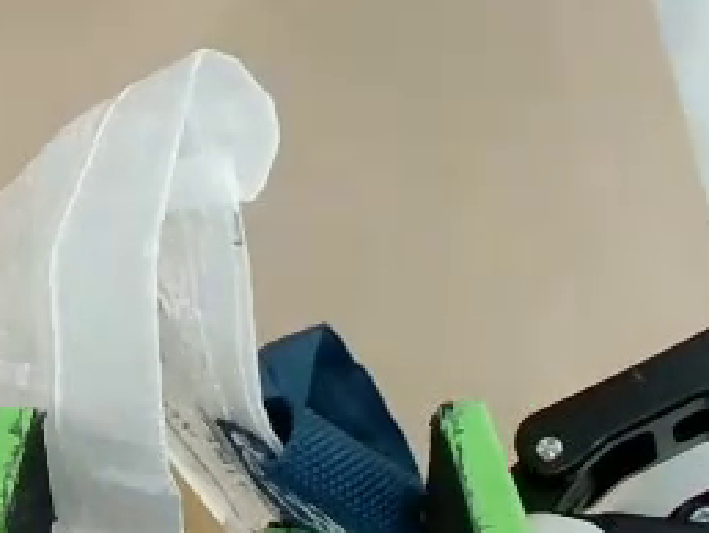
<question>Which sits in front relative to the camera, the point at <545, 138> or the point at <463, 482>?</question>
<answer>The point at <463, 482></answer>
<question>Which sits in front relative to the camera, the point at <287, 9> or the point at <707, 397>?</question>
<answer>The point at <707, 397></answer>
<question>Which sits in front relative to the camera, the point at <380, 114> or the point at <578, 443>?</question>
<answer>The point at <578, 443></answer>
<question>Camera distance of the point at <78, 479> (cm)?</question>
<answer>14.6 centimeters</answer>
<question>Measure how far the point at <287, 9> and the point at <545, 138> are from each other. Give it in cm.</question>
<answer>21.7 centimeters</answer>
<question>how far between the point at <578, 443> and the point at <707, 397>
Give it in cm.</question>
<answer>2.4 centimeters</answer>
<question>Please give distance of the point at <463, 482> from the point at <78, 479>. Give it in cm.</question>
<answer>5.8 centimeters</answer>
